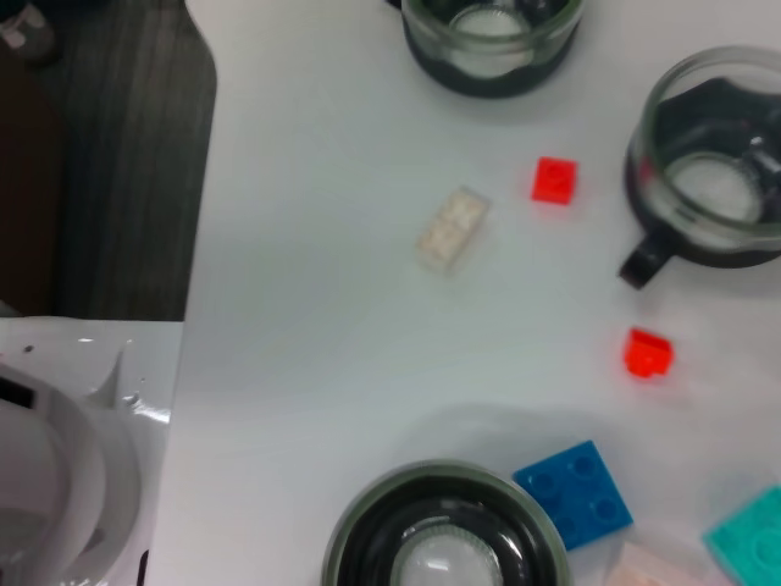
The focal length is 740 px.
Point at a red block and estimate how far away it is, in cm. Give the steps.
Pixel: (557, 173)
Edge pixels: (552, 201), (558, 159)
Apparent size = √((558 − 552)² + (201 − 159)²) = 42 px
Actual size ≈ 1.8 cm
Distance = focal length × actual size / apparent size = 740 × 1.8 / 42 = 31.7 cm
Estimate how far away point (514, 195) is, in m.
0.322
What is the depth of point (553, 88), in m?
0.340
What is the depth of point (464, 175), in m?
0.327
